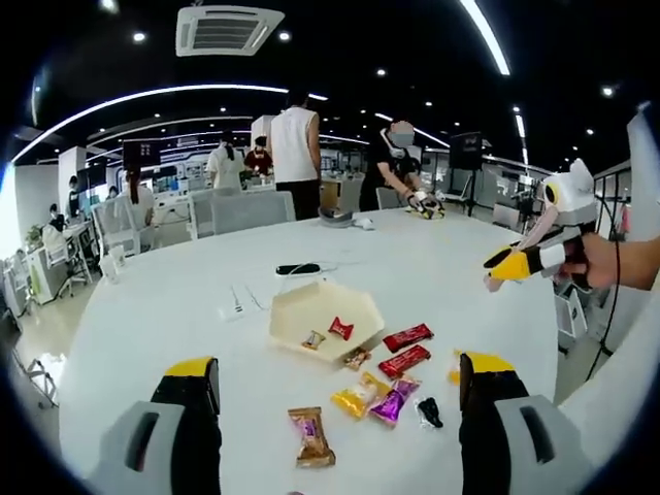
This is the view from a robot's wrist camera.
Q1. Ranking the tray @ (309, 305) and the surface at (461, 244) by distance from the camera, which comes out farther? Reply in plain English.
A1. Measured from the camera, the farther of the tray @ (309, 305) and the surface at (461, 244) is the surface at (461, 244).

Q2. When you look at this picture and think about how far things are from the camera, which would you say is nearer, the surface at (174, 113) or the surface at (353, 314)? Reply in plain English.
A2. The surface at (174, 113) and the surface at (353, 314) differ in depth, and the closer of them is the surface at (353, 314).

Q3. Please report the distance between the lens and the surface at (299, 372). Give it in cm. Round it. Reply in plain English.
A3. In this image, the depth of the surface at (299, 372) is roughly 29 centimetres.

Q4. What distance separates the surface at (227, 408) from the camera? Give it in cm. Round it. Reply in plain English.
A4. In this image, the depth of the surface at (227, 408) is roughly 21 centimetres.

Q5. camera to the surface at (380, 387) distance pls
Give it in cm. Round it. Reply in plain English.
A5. From the viewpoint of this photo, the surface at (380, 387) is 26 centimetres away.

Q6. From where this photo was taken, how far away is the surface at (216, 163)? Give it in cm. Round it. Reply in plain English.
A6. From the look of it, the surface at (216, 163) is 197 centimetres from the camera.

